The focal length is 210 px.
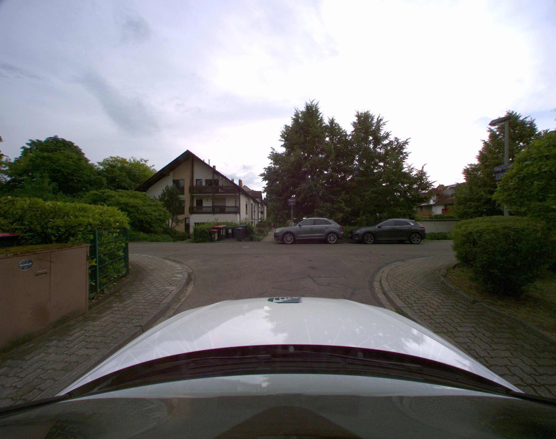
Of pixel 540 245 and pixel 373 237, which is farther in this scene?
pixel 373 237

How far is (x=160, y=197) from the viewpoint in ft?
79.8

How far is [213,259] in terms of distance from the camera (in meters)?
8.21

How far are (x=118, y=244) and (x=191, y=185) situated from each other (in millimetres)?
26183

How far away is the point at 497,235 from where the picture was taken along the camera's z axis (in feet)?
11.9

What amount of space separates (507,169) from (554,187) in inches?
18.7

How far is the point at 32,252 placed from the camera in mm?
2474

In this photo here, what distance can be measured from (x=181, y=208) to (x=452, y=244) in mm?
31514

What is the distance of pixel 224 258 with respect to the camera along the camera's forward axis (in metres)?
8.28

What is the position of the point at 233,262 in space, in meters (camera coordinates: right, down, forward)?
(-1.75, 1.56, 7.49)

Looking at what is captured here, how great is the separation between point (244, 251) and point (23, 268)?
24.3ft

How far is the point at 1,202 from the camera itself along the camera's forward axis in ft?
10.5

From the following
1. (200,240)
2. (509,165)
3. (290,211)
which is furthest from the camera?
(290,211)

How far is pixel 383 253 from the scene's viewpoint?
9.11m

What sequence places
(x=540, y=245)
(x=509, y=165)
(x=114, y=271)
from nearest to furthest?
(x=509, y=165)
(x=540, y=245)
(x=114, y=271)

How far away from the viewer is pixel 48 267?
2662mm

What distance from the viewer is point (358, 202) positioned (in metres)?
16.0

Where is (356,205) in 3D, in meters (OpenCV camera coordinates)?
(5.96, -1.02, 16.63)

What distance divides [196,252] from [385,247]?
30.2 ft

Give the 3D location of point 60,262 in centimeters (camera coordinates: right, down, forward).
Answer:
(-297, 59, 279)

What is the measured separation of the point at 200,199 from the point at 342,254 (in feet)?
85.9

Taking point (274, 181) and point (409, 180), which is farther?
point (274, 181)
